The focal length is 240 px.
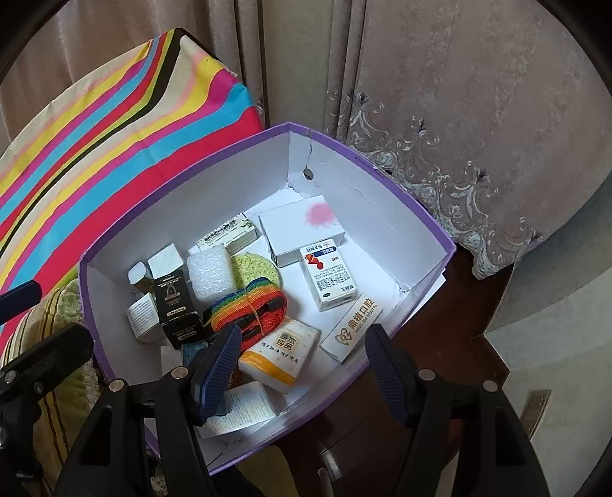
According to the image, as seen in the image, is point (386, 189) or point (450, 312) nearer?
point (386, 189)

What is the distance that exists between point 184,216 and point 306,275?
160 mm

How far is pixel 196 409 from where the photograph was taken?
0.061 meters

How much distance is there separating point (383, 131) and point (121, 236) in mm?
904

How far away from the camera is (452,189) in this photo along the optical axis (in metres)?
0.677

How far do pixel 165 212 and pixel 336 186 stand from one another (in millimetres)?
202

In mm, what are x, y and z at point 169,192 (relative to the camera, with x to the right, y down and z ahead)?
(-140, -75, 213)

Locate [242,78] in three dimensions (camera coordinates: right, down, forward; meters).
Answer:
(-0.173, -0.531, 0.511)

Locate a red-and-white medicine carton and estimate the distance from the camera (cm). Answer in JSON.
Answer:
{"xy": [329, 277], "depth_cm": 25.4}

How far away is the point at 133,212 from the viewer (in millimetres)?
193

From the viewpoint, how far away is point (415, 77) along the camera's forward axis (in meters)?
0.512

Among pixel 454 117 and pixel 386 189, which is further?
pixel 454 117

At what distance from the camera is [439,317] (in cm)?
77.5

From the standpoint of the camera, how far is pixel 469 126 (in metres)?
0.485

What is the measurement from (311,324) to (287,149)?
220 mm

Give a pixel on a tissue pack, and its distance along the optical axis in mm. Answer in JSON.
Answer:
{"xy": [283, 354], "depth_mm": 200}

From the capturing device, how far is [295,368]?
196 mm

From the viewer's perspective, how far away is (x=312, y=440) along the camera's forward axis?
0.617 meters

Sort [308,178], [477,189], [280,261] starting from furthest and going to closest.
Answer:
[477,189] > [308,178] > [280,261]

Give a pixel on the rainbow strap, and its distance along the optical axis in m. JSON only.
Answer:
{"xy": [249, 306], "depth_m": 0.192}
